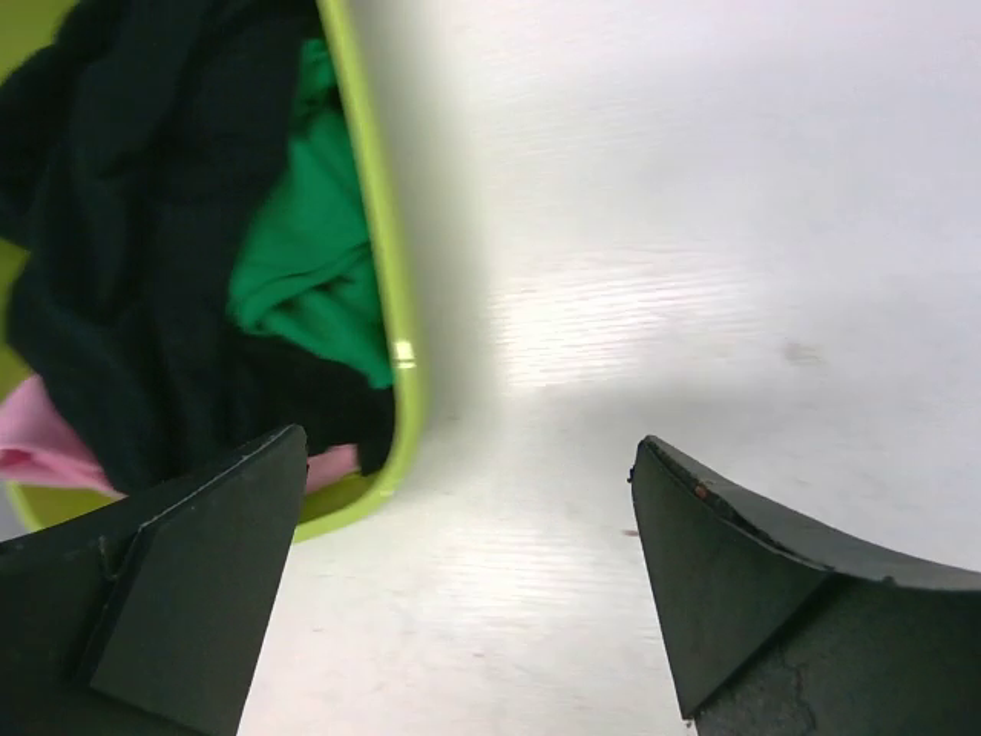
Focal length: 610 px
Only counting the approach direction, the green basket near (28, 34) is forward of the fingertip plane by 12 inches.
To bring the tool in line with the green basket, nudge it left.
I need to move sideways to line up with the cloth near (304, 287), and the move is 3 inches left.
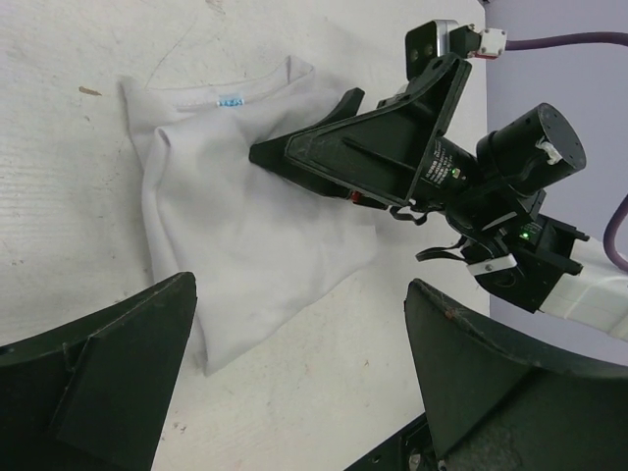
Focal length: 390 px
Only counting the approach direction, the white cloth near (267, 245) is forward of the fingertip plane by 4 inches.
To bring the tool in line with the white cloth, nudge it left.
